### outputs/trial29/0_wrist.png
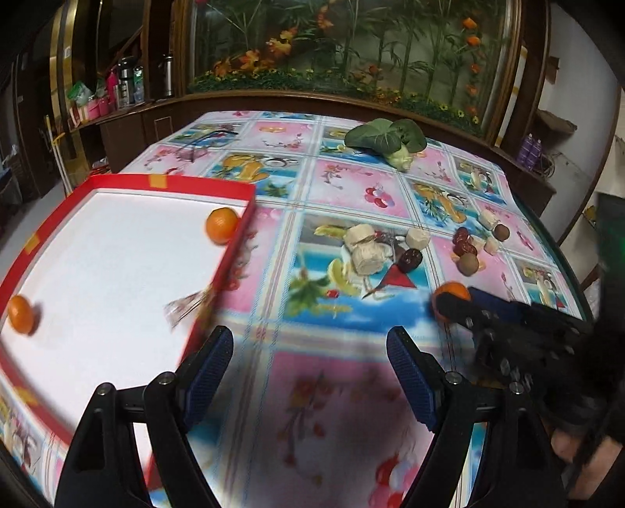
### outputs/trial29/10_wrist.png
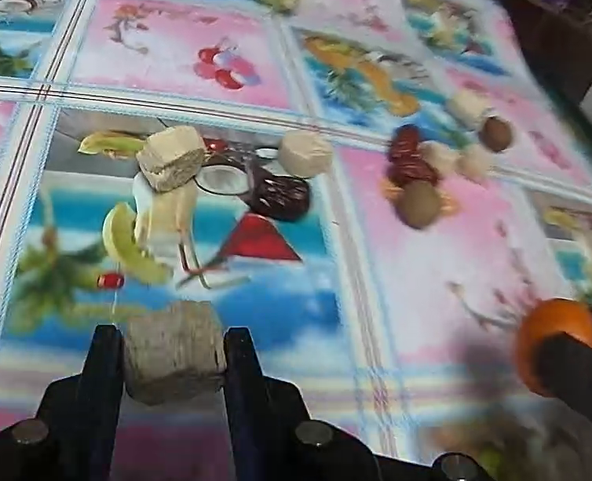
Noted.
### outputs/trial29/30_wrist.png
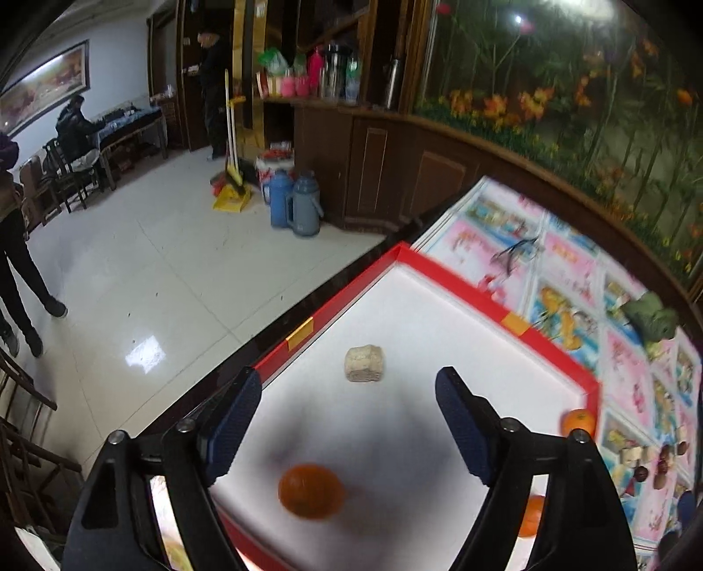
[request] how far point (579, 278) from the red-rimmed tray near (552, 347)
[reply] Approx. 23.9 cm.
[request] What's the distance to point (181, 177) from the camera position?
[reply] Approx. 207.7 cm.
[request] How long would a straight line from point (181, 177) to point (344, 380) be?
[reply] Approx. 276.9 cm.
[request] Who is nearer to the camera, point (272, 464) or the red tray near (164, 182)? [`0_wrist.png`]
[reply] Point (272, 464).
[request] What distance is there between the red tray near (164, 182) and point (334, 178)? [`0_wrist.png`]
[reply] Approx. 21.3 cm.
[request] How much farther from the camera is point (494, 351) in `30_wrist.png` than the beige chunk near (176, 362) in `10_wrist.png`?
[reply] 10.7 cm.
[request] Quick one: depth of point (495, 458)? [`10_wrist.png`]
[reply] Approx. 16.9 cm.
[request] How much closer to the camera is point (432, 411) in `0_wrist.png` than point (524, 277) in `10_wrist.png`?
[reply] 18.4 cm.
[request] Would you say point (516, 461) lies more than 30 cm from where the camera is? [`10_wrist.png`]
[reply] No.
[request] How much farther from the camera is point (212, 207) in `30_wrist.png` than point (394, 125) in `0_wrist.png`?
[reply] 135.7 cm.
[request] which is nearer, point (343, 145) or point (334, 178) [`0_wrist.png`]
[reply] Point (334, 178).
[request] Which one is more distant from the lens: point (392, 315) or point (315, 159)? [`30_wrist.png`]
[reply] Point (315, 159).
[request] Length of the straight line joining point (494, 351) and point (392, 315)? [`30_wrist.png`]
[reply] Approx. 9.9 cm.
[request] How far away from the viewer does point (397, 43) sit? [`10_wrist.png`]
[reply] Approx. 39.7 cm.
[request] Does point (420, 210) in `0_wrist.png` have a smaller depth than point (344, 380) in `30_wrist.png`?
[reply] No.
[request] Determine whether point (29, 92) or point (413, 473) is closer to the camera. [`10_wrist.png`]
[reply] Point (413, 473).
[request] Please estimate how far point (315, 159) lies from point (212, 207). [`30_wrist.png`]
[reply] Approx. 87.4 cm.
